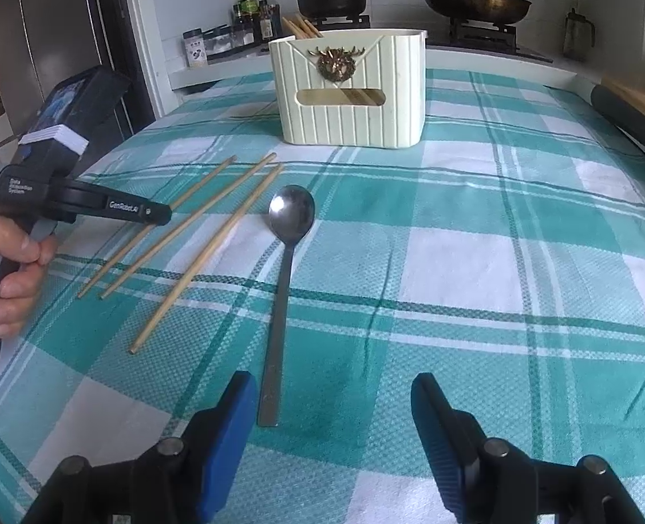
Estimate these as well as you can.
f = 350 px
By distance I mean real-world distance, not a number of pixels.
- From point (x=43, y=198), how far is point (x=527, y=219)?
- 336mm
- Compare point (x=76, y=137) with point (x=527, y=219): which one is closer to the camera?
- point (x=76, y=137)
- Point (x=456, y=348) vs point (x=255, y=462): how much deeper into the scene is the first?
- 34mm
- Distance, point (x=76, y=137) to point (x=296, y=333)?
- 180mm
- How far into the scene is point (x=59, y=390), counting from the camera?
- 167mm
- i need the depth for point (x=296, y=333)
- 188mm
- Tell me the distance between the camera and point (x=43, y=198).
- 153mm
